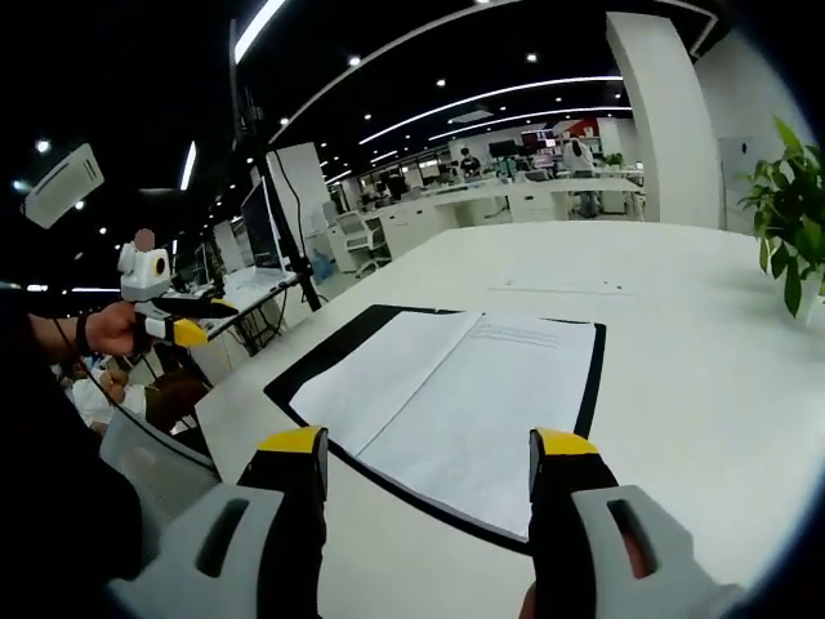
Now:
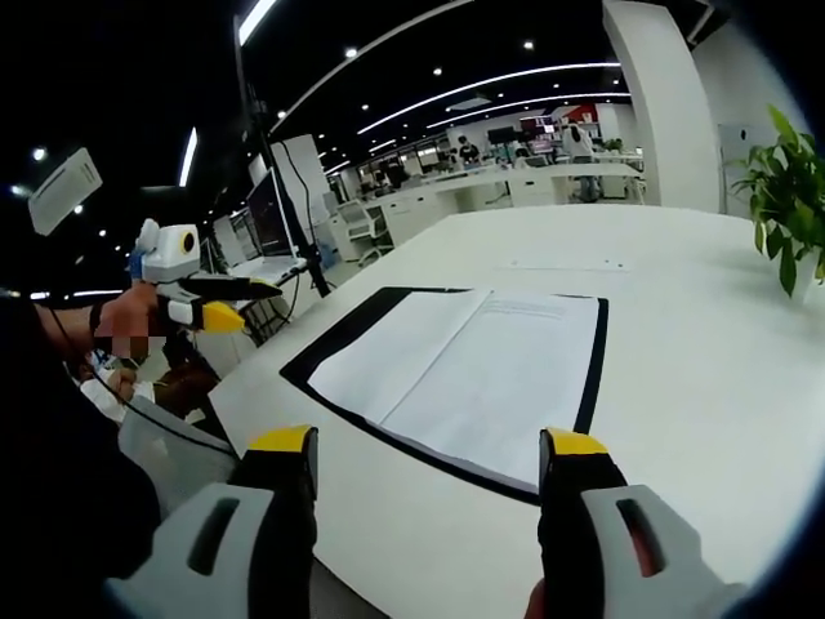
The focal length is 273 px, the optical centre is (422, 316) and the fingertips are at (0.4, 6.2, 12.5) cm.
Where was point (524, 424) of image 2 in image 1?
[510, 462]
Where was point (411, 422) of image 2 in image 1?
[391, 456]
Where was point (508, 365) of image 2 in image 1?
[496, 396]
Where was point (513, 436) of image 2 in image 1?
[499, 477]
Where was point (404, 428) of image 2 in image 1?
[382, 464]
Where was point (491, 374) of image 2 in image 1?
[478, 406]
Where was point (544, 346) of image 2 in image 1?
[535, 375]
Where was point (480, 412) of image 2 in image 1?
[463, 447]
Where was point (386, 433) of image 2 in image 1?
[365, 467]
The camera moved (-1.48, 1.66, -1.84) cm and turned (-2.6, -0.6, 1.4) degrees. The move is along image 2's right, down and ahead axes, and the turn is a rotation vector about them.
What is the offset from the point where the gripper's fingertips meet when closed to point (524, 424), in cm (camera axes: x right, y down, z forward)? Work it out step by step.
In image 1: (510, 462)
Lens distortion: too large to triangulate
Depth by eye ≈ 22.4 cm
Right of the camera ≈ 9.3 cm
Down from the camera ≈ 9.9 cm
From the fingertips = (right, down, depth) − fingertips = (9.3, 9.9, 22.4) − (0.4, 6.2, 12.5) = (8.9, 3.7, 9.9) cm
Between the fingers? no
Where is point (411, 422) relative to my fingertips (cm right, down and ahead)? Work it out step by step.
In image 1: (391, 456)
Lens distortion: too large to triangulate
Depth by eye ≈ 26.9 cm
Right of the camera ≈ -1.1 cm
Down from the camera ≈ 11.0 cm
From the fingertips = (right, down, depth) − fingertips = (-1.1, 11.0, 26.9) − (0.4, 6.2, 12.5) = (-1.5, 4.8, 14.4) cm
Between the fingers? no
